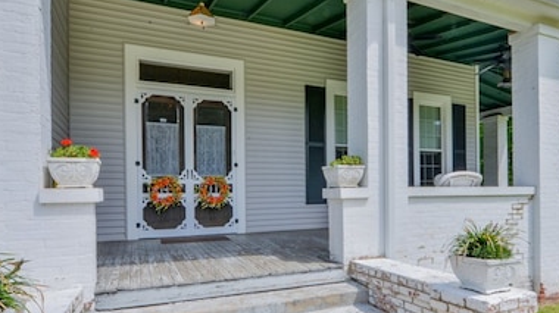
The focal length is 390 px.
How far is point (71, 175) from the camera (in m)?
2.746
